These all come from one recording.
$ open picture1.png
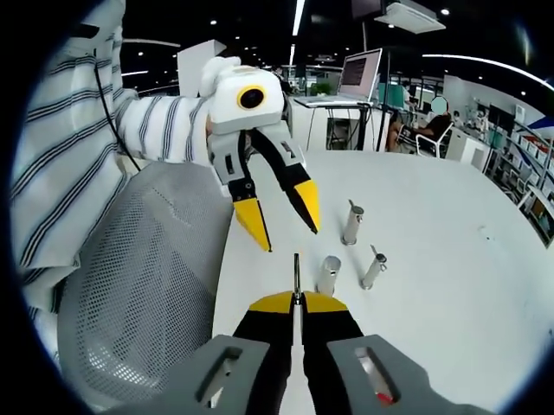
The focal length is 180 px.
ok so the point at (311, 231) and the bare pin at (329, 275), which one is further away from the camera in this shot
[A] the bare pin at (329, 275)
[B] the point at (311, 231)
B
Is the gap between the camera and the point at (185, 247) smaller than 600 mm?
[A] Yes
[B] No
A
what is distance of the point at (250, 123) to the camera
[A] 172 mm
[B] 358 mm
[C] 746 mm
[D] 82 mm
A
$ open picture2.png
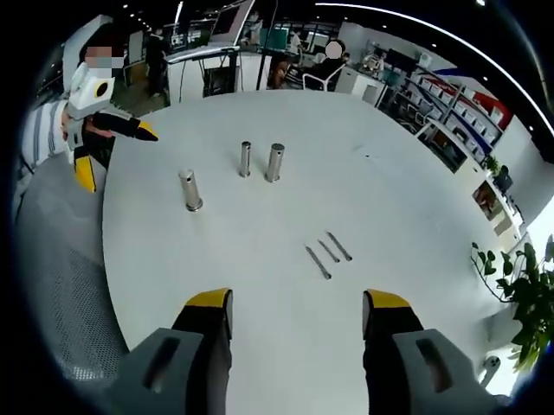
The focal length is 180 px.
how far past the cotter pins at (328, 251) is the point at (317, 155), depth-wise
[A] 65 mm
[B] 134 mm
B
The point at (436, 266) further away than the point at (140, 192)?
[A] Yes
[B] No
A
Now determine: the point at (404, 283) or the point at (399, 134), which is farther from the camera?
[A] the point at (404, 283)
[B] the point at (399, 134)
B
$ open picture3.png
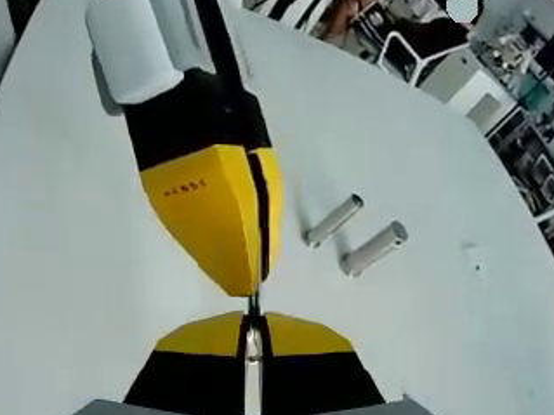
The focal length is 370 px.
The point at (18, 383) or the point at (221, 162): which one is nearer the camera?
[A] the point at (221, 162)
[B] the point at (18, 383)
A
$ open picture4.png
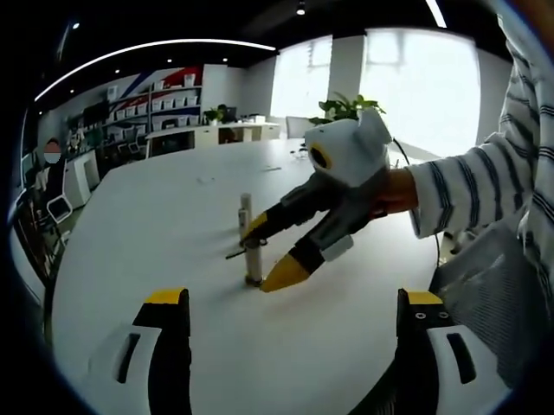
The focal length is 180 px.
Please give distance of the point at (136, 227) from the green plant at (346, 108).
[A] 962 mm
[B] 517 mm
A
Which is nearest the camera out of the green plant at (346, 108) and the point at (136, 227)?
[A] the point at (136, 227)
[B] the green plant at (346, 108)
A
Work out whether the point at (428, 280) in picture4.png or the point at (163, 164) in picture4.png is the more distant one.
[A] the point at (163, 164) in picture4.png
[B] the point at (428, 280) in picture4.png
A
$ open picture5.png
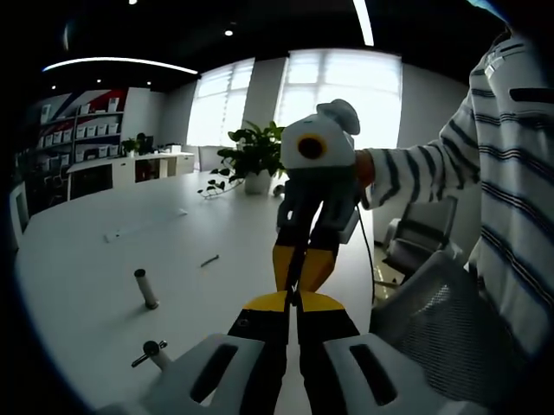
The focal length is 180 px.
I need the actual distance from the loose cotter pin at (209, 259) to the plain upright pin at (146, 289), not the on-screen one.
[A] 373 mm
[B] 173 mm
B
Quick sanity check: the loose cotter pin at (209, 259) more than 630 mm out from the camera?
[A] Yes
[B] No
B
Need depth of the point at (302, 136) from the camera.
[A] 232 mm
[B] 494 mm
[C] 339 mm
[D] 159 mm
D
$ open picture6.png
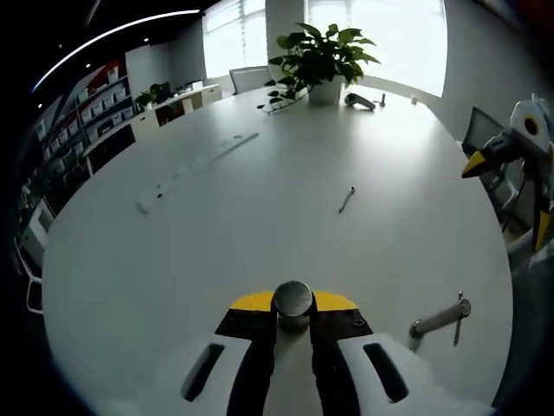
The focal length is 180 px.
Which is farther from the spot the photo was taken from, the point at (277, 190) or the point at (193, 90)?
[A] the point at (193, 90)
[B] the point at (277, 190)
A
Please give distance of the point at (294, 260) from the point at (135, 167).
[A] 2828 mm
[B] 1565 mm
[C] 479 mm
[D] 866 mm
C
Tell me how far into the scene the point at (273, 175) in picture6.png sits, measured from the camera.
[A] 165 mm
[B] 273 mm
B
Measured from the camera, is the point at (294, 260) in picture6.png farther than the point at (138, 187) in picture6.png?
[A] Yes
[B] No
B
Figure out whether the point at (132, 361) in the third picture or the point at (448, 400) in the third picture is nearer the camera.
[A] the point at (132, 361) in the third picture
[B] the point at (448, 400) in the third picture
A
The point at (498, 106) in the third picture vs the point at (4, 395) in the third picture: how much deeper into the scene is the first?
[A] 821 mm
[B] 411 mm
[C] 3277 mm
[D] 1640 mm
C
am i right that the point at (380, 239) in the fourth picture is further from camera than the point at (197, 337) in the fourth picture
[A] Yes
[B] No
A
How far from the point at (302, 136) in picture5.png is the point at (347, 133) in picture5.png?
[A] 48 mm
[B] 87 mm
A
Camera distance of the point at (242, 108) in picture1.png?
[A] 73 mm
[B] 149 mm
B
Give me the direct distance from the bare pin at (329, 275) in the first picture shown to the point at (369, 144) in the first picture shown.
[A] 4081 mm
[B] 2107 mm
B
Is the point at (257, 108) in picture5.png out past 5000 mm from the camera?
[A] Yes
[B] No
B
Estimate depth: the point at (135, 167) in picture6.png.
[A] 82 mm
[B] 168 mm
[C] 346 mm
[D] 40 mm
C
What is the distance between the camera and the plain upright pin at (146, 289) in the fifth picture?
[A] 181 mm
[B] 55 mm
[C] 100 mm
A
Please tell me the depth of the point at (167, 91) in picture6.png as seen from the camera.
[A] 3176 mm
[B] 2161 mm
B
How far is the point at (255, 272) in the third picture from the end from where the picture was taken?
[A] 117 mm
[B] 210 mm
B
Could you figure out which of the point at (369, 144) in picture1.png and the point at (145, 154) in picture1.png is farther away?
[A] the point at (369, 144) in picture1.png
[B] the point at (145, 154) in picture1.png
A
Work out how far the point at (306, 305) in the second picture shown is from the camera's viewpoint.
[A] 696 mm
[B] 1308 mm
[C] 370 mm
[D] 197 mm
D
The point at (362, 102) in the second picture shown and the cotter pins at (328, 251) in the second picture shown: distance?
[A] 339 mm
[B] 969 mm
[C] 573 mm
B
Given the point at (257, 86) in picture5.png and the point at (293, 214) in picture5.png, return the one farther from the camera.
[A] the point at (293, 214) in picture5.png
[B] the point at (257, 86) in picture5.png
B
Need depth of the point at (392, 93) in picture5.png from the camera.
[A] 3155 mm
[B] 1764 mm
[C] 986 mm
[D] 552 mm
B
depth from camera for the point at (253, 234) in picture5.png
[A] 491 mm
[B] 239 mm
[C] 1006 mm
A
